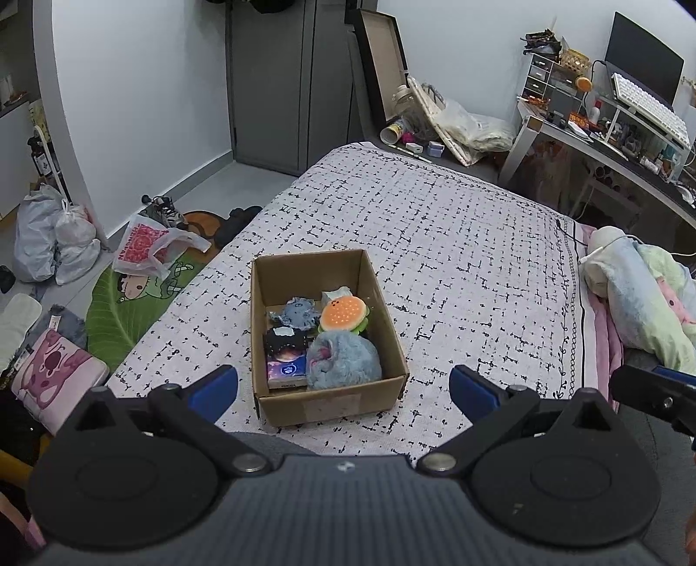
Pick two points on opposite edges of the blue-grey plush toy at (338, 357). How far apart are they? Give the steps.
Actual size ≈ 7.9 cm
Opposite edges: (307, 362), (377, 353)
Apparent size = √((377 - 307)² + (362 - 353)²) = 71 px
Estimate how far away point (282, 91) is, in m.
1.304
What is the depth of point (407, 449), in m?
0.329
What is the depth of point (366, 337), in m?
0.406
